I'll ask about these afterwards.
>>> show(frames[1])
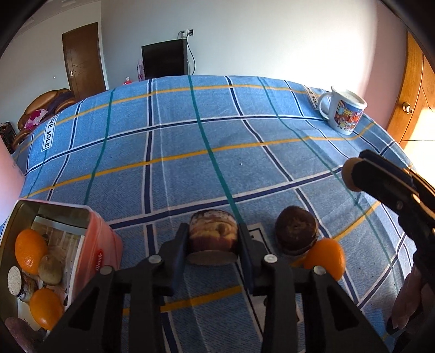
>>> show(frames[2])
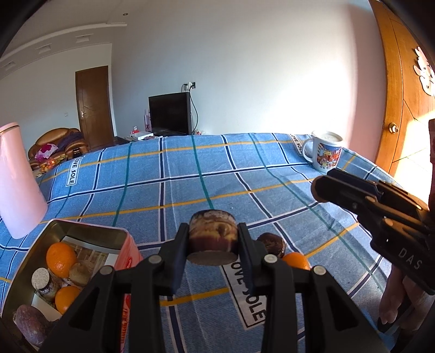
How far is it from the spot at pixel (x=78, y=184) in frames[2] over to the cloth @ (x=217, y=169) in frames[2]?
Roughly 32.4 centimeters.

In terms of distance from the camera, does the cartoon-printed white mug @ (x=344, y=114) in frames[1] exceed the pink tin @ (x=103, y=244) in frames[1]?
yes

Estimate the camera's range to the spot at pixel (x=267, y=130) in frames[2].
Around 121.1 centimeters.

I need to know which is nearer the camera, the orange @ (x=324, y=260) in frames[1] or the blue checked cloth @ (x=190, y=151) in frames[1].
I'd say the orange.

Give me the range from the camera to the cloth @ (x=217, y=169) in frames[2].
About 35.7 centimeters.

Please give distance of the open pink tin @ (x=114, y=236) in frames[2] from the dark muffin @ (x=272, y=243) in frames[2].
roughly 17.6 centimeters

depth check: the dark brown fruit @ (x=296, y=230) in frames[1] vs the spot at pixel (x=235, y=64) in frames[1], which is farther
The spot at pixel (x=235, y=64) in frames[1] is deeper.

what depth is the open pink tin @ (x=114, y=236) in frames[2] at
I'd estimate 15.8 centimeters.

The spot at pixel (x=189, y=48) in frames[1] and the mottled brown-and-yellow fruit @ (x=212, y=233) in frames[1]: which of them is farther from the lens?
The spot at pixel (x=189, y=48) in frames[1], by depth.

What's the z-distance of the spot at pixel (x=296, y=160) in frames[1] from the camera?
I'd estimate 20.2 centimeters.

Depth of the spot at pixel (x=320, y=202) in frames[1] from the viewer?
Somewhere near 15.5 centimeters.

